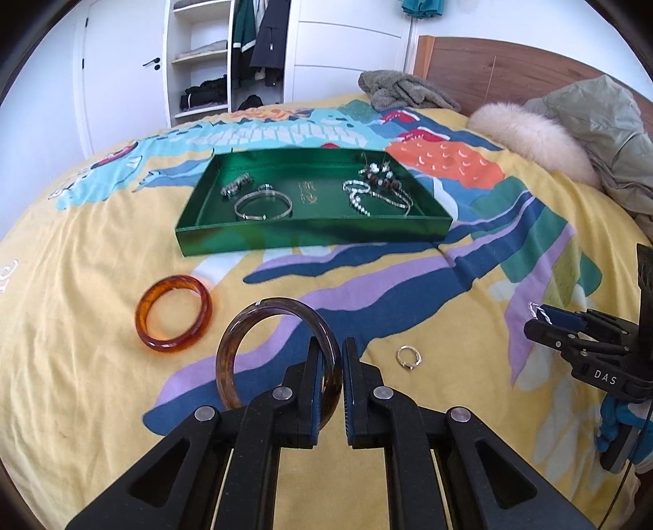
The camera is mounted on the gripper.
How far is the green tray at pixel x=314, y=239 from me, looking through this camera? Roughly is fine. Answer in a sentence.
Looking through the camera, the green tray at pixel x=314, y=239 is about 25 centimeters away.
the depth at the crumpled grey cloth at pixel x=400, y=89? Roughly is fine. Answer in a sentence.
The distance from the camera to the crumpled grey cloth at pixel x=400, y=89 is 62 centimeters.
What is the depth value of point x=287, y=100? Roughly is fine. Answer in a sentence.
The camera is separated from point x=287, y=100 by 116 centimeters.
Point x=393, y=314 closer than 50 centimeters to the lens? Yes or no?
Yes
